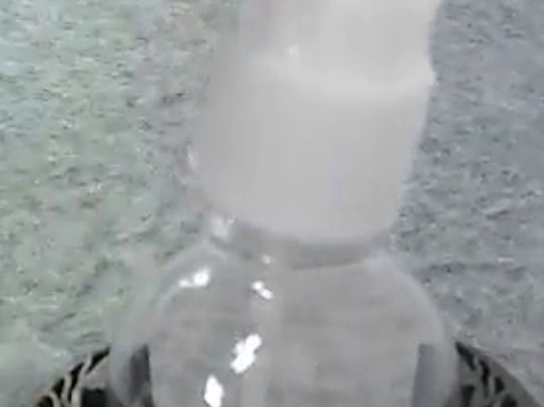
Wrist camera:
Question: At what distance from the camera does the spot at pixel x=493, y=388 appear? A rough figure will do.
Answer: 4 inches.

Question: What distance is the spot at pixel x=521, y=241 from the camera at? A rough figure will do.
Answer: 12 inches.

Question: Say which is more distant from the camera: the spot at pixel x=415, y=346 or the spot at pixel x=505, y=86.
Answer: The spot at pixel x=505, y=86.

Question: How far back from the lens is the spot at pixel x=78, y=44? A rough figure will do.
Answer: 14 inches.

Question: Please tell me the depth of the spot at pixel x=74, y=44 as seen from the camera. A rough figure will do.
Answer: 14 inches.

Question: What's the depth of the spot at pixel x=223, y=24 in this frame? A rough figure will do.
Answer: 15 inches.

